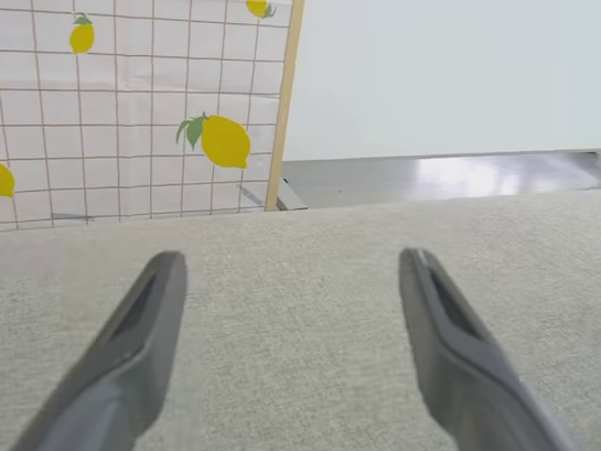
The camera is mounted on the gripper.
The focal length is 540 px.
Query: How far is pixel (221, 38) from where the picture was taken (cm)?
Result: The depth is 75.4 centimetres.
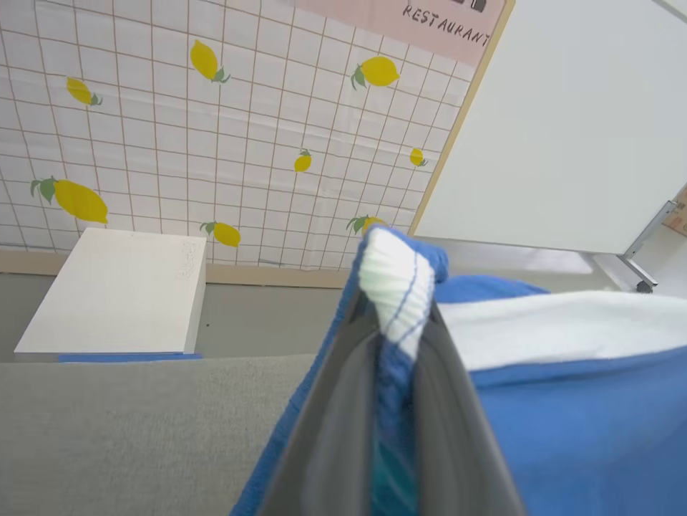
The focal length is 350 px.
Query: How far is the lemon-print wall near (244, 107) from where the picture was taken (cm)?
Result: The depth is 61.0 centimetres.
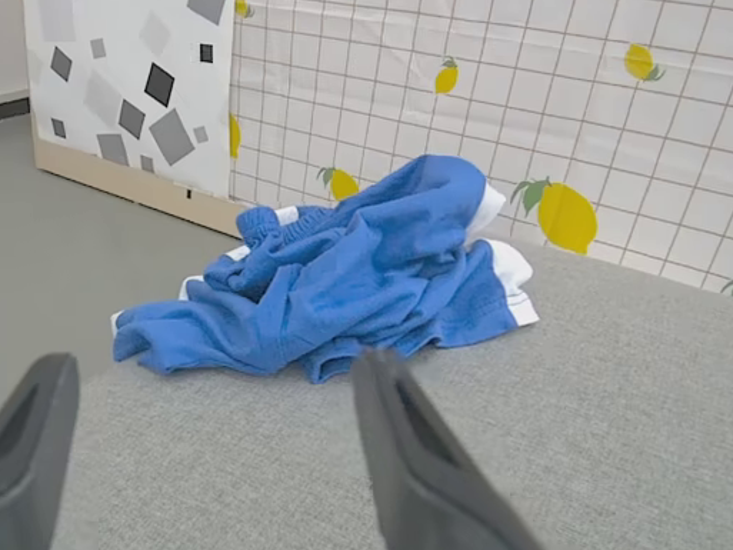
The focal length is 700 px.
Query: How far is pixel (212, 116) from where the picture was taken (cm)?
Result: The depth is 124.6 centimetres.
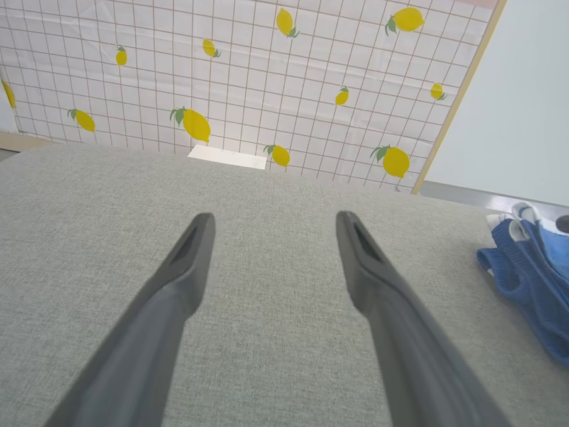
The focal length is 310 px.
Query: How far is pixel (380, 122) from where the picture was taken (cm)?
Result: The depth is 84.2 centimetres.
